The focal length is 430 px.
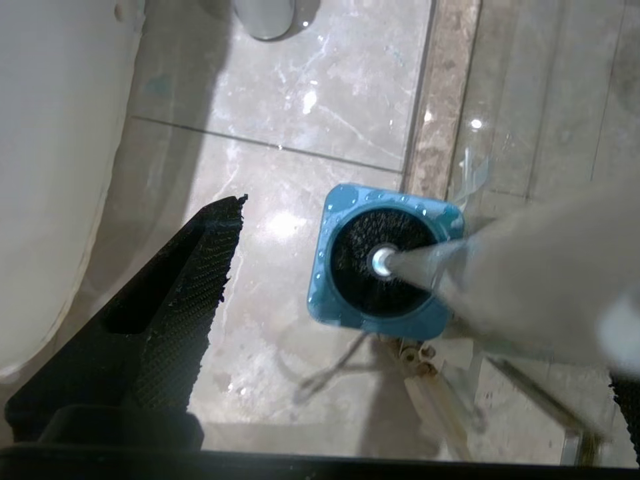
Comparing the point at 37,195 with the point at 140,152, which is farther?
the point at 140,152

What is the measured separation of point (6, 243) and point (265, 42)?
0.315 m

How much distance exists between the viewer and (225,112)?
0.486 metres

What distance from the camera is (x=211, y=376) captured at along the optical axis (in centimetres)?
48.6

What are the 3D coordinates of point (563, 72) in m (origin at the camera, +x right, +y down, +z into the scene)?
(0.266, -0.185, 0.444)

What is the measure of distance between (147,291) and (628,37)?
22.35 inches

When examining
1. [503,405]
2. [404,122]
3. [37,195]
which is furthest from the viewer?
[404,122]

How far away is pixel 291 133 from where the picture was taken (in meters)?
0.478

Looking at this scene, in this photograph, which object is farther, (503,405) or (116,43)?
(116,43)

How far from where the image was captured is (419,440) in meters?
0.474

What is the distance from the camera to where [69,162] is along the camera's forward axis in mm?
421

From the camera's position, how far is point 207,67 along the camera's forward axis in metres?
0.489

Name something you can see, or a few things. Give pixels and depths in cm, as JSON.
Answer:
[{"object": "square blue holder", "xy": [335, 313], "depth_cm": 30.5}]

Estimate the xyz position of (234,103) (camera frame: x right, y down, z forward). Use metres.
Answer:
(-0.093, -0.151, 0.486)

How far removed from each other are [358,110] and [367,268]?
0.751ft

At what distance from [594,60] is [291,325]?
0.444 metres

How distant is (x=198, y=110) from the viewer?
489mm

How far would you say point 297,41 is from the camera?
480 millimetres
